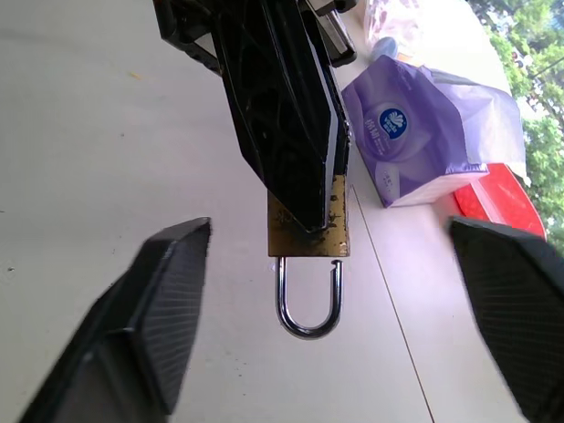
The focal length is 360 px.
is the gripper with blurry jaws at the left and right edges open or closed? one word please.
open

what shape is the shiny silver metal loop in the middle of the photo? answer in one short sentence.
it's shaped like a letter u.

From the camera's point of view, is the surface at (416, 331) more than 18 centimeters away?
yep

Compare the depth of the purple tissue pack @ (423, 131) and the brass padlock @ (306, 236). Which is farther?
the purple tissue pack

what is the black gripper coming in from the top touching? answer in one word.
padlock

